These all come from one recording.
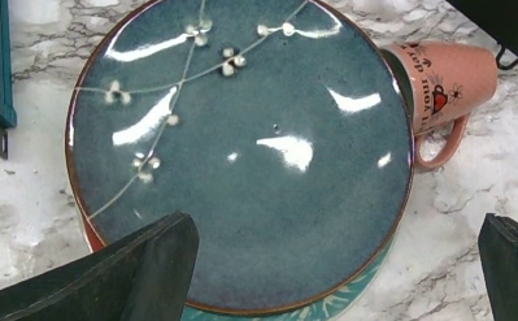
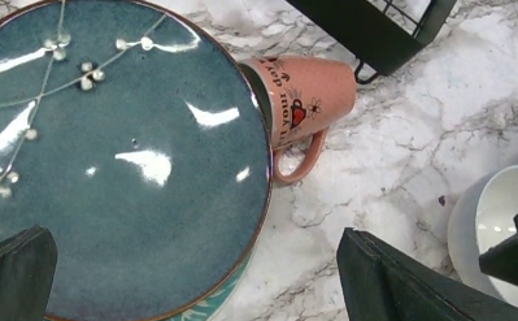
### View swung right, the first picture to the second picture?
yes

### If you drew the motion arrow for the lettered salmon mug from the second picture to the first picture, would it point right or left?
right

